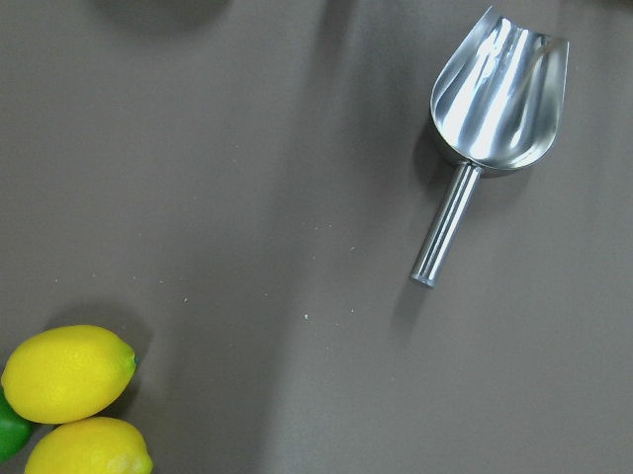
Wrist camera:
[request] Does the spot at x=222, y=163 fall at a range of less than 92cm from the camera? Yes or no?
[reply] yes
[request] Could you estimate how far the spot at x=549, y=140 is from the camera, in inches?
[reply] 13.3in
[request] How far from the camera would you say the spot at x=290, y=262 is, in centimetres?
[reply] 37.0cm
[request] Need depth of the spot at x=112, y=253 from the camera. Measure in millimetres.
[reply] 372mm
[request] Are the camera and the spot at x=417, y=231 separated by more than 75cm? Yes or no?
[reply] no
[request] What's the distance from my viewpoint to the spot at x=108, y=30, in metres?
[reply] 0.390m
